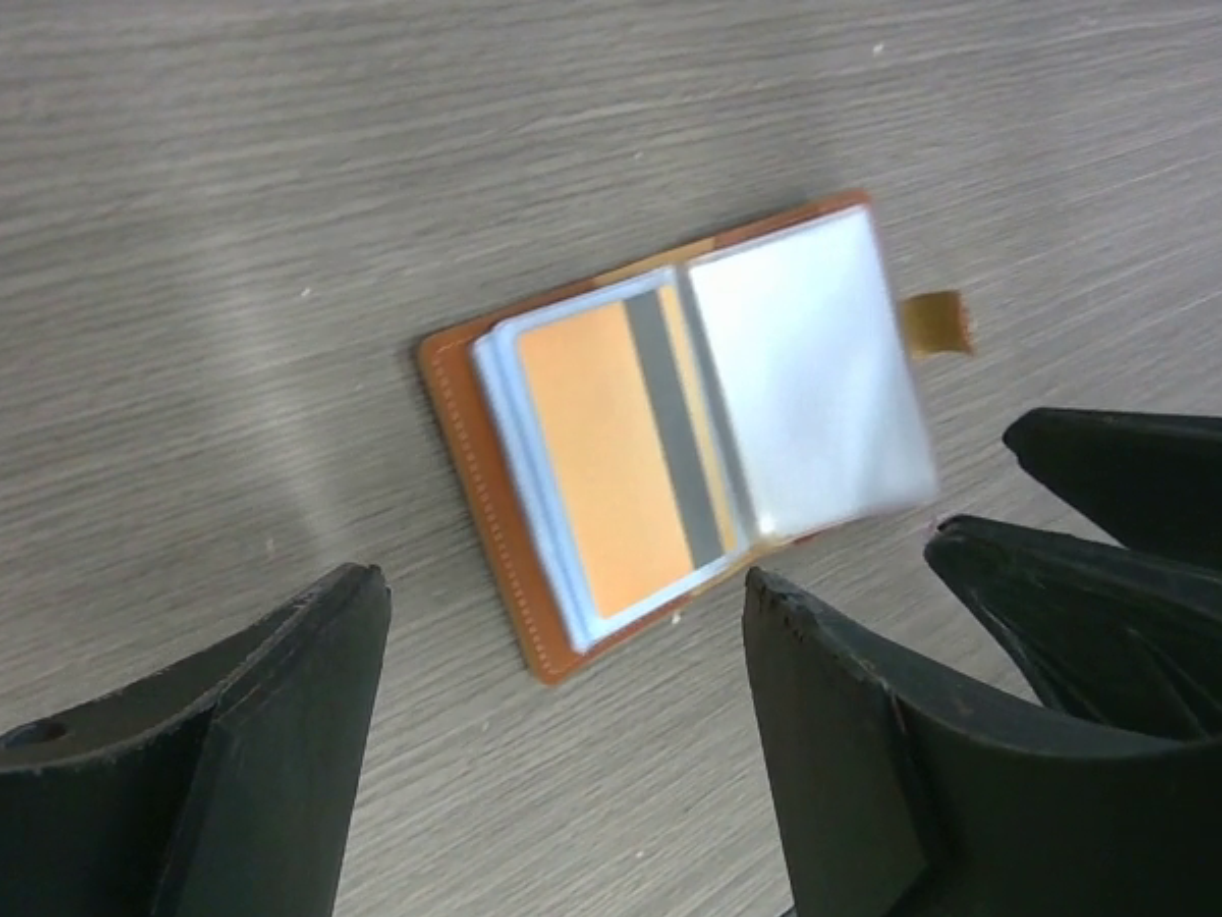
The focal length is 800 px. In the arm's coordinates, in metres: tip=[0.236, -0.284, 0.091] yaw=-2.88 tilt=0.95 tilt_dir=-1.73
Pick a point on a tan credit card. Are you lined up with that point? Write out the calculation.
Tan credit card: pixel (612, 371)
Spot straight below the gripper: (429, 552)
Offset right in the picture ≈ 0.049 m
Offset up in the picture ≈ 0.049 m
Picture right, in the arm's axes = (cos(yaw), sin(yaw)) = (cos(-2.88), sin(-2.88)) = (-0.966, -0.259)
Picture up, in the arm's axes = (-sin(yaw), cos(yaw)) = (0.259, -0.966)
Move = offset right × picture right + offset up × picture up = 0.049 × (-0.966, -0.259) + 0.049 × (0.259, -0.966) = (-0.035, -0.060) m
New position = tip + move = (0.236, -0.284) + (-0.035, -0.060) = (0.201, -0.344) m
Distance to move = √((-0.035)² + (-0.060)²) = 0.069 m
Lined up (within 0.02 m)? 0.069 ≥ 0.02, so no
